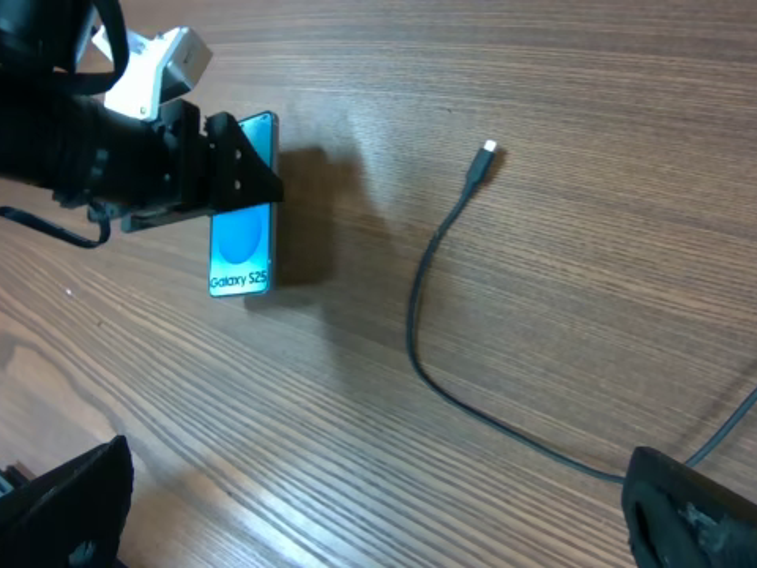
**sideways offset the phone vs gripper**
left 0.106 m

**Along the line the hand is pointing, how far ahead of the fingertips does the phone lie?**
0.285 m

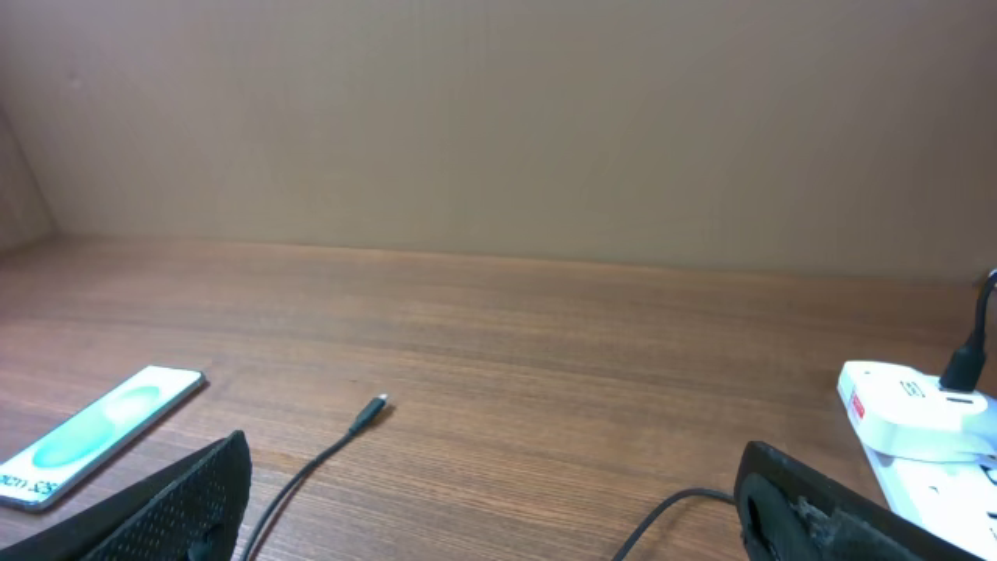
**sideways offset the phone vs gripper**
left 0.312 m

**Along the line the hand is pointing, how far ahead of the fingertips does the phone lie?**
0.185 m

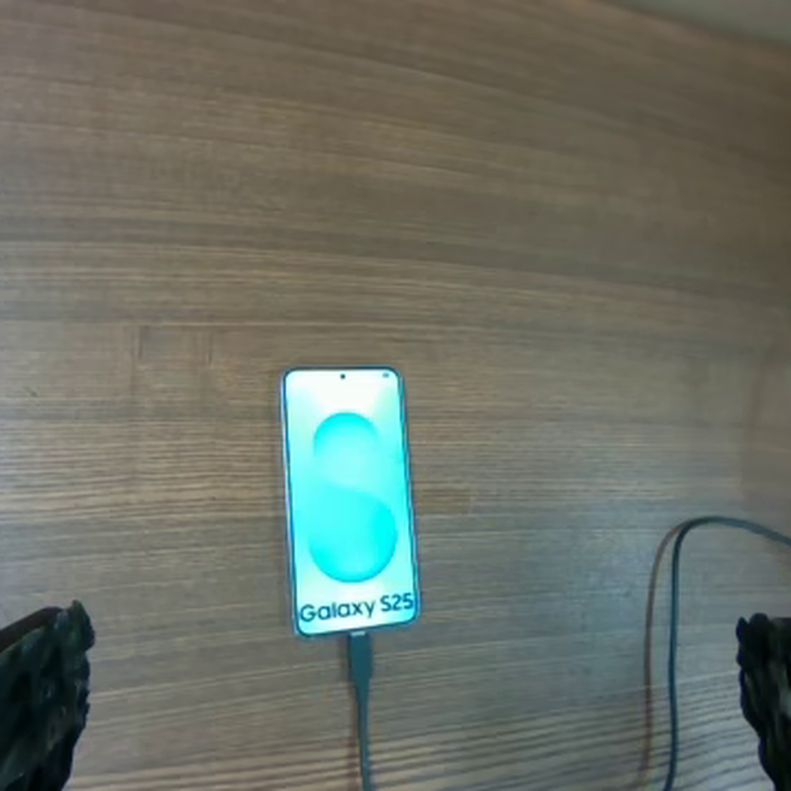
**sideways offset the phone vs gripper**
left 0.042 m

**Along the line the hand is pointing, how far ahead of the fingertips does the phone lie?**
0.253 m

